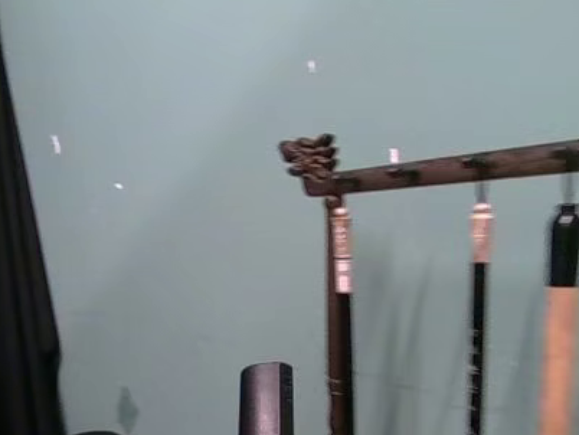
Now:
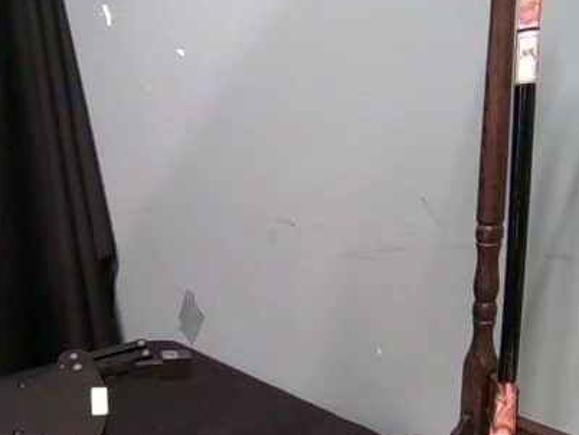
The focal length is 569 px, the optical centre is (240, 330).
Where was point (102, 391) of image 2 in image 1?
out of view
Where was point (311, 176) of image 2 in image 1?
[225, 302]
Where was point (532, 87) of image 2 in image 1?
[348, 295]
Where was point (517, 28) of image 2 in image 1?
[334, 256]
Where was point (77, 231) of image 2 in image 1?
[22, 328]
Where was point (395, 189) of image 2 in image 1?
[289, 321]
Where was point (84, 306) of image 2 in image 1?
[27, 396]
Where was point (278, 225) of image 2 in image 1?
[200, 339]
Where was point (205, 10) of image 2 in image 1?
[139, 157]
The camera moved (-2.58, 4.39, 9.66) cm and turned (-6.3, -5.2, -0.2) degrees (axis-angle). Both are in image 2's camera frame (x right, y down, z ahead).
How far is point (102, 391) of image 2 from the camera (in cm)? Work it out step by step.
In image 1: out of view, so can't triangulate
Depth ≈ 30.7 cm
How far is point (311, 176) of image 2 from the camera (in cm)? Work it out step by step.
In image 1: (225, 302)
Lens distortion: small
Without the rotation = (225, 302) rotated by (6.3, 5.2, 0.2) degrees = (277, 239)
Parallax in y = 239 - 176 = 63 px
Pixels from centre = 239 - 330 = -91 px
Depth = (focal length · move down - pixels from centre · move ahead) / parallax = (569 · 4.39 - (-91) · 9.66) / 63 = (2497.91 - (-879.06)) / 63 = 3376.97 / 63 = 53.6 cm
